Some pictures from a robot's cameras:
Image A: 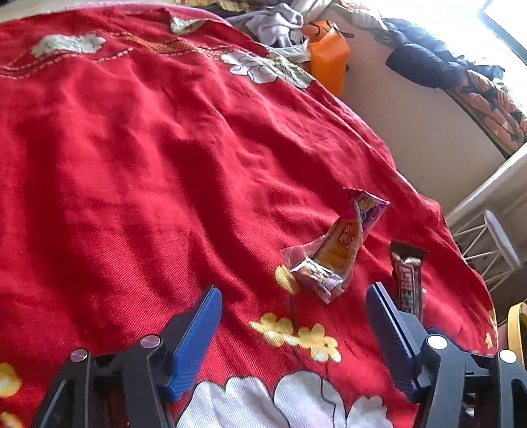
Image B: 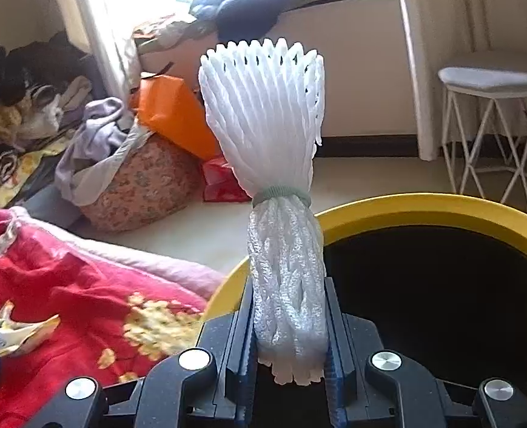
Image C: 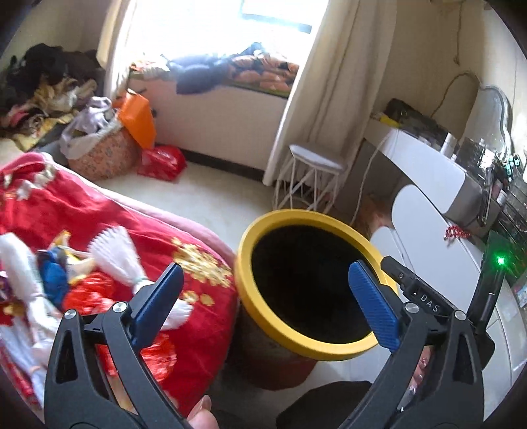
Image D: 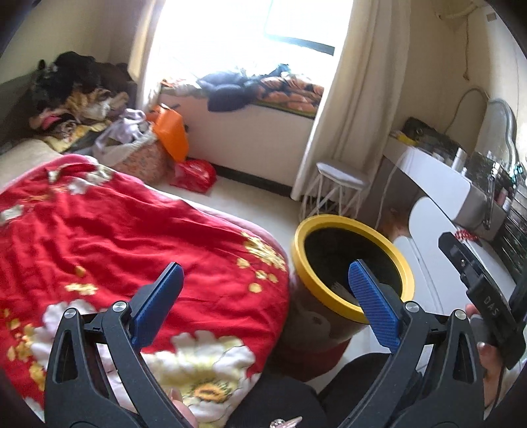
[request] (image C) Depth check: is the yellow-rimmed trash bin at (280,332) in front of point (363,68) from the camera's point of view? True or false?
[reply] true
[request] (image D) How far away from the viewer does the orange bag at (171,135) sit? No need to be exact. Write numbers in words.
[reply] one hundred twenty-eight centimetres
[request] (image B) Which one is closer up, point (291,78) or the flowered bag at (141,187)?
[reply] point (291,78)
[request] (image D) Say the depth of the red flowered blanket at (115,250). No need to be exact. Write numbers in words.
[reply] twenty-four centimetres
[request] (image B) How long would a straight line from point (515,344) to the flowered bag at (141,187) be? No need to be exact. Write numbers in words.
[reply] one hundred forty-two centimetres
